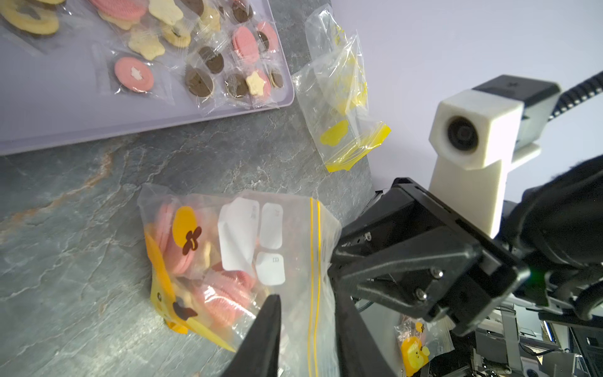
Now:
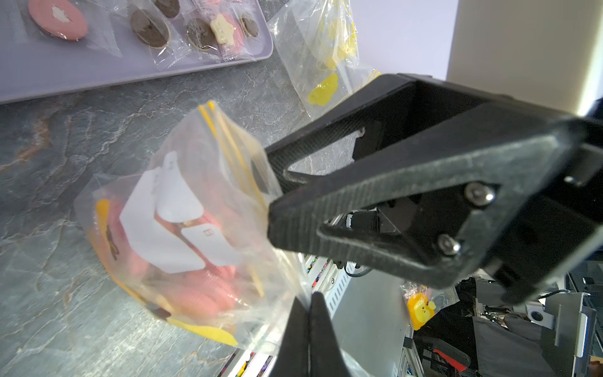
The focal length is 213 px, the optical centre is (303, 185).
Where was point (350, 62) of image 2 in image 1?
[361, 115]
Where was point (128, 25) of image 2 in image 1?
[183, 80]
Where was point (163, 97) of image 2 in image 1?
[200, 137]
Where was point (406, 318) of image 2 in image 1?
[399, 361]
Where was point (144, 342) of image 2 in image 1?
[156, 358]
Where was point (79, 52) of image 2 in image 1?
[144, 101]
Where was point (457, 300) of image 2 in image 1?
[452, 348]
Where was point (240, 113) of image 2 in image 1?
[261, 151]
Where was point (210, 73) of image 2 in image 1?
[240, 117]
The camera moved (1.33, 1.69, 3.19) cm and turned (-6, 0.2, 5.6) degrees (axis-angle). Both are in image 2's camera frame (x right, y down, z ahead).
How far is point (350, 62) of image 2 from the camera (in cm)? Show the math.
Same point in image 1: (361, 115)
Lens distortion: small, but non-square pixels can throw off triangulation
Depth ≈ 37.1 cm
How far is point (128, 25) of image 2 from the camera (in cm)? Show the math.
Same point in image 1: (183, 80)
Lens distortion: small, but non-square pixels can throw off triangulation
Depth ≈ 20.1 cm
